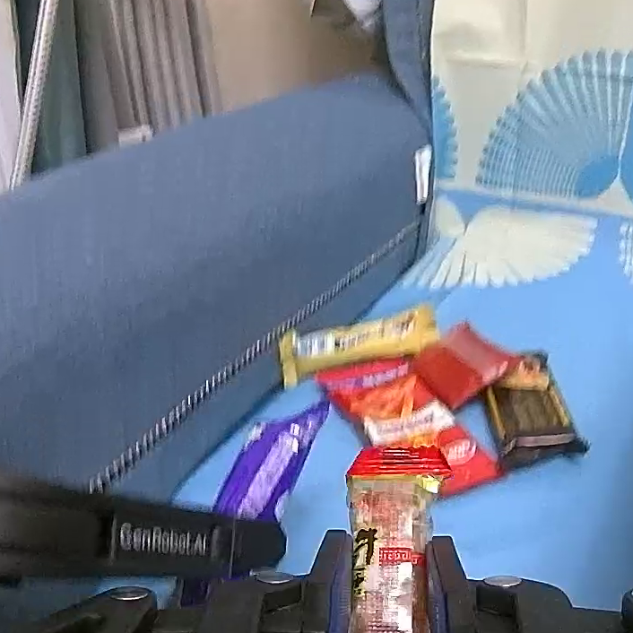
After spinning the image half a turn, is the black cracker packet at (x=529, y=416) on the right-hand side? no
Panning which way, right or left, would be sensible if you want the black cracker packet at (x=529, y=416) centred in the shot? right
